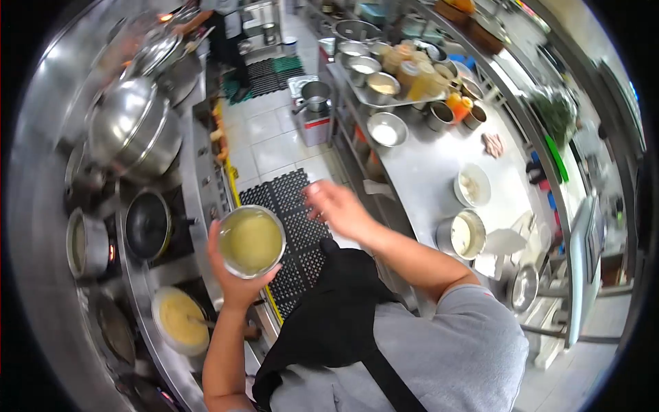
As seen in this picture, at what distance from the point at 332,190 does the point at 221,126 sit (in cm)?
166.7

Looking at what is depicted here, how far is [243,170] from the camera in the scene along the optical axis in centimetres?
164.2

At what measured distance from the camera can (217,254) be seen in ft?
1.021

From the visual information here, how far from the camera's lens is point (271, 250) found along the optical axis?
1.321 ft

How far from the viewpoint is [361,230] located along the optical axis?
36.8 centimetres

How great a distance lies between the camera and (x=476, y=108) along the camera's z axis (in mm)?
801

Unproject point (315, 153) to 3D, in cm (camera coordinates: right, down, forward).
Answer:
(-11.8, -39.1, 164.1)

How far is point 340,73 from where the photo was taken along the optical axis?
77.3 cm

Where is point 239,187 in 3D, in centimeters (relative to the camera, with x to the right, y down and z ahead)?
(-73.2, -12.8, 160.2)

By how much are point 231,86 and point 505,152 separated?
8.141ft

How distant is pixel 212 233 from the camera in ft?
0.989

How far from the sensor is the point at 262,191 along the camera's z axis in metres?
1.604

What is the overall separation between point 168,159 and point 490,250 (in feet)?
4.930

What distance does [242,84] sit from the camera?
1866mm

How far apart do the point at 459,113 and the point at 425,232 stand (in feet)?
1.836

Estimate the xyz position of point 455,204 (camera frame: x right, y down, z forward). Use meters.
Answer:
(0.514, 0.006, 0.756)

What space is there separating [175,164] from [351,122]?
0.970 metres

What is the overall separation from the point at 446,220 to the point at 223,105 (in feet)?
6.613
